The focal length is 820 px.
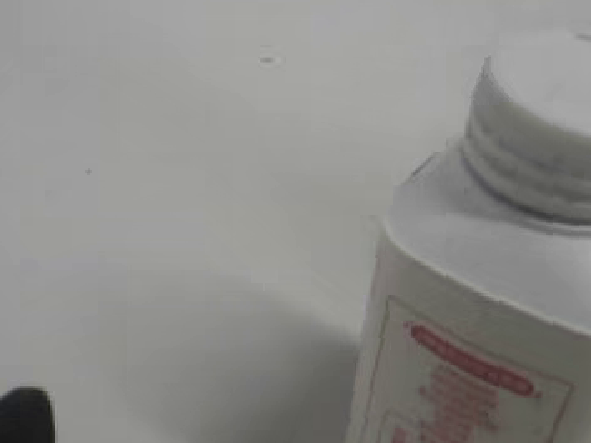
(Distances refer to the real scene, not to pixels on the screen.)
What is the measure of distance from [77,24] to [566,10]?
252 millimetres

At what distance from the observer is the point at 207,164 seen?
31.7cm

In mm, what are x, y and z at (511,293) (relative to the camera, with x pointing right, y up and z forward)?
(42, -14, 158)

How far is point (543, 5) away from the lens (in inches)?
17.09

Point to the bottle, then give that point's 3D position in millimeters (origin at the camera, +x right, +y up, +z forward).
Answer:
(506,415), at (44, -41, 171)

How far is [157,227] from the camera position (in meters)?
0.291

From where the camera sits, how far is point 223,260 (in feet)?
0.924

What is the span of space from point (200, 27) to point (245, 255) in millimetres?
152

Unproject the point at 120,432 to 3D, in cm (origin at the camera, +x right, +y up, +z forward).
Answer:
(-4.8, -5.9, 23.3)

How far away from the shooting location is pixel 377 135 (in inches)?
13.30

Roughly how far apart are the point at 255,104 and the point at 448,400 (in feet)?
0.651

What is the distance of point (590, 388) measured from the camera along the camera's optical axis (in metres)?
0.159

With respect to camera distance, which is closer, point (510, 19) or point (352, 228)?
point (352, 228)

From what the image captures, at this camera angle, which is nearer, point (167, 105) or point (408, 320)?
point (408, 320)

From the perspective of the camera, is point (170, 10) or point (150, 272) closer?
point (150, 272)

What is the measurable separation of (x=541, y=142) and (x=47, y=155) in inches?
8.44

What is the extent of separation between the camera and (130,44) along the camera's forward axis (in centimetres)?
37.5

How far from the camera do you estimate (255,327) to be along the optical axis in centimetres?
26.2
